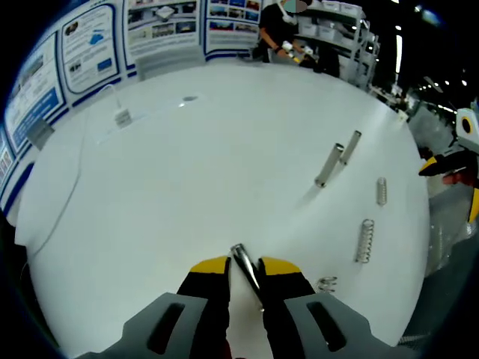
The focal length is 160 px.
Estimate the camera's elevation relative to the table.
around 13.2 cm

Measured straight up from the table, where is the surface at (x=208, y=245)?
around 0.0 cm

